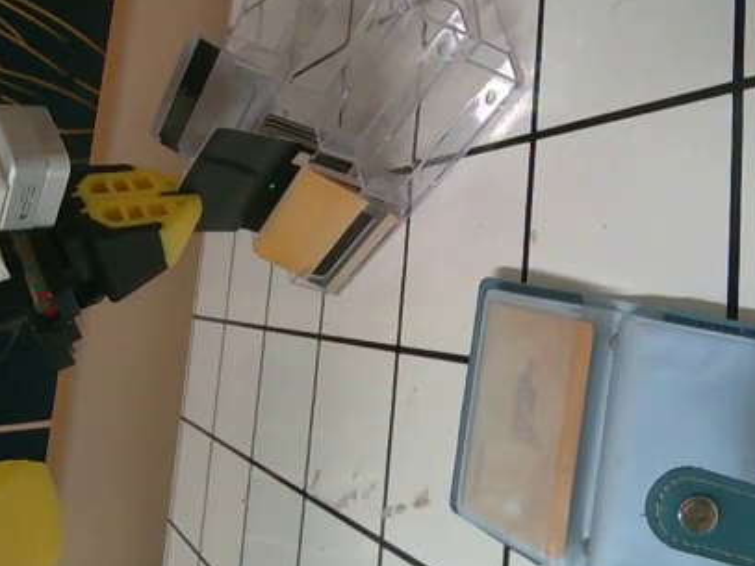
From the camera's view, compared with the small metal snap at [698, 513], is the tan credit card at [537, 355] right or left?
left
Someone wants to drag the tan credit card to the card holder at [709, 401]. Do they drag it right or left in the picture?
right
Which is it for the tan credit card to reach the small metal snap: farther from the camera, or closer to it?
closer
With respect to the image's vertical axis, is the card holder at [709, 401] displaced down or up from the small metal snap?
up
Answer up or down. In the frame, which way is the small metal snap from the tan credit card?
down
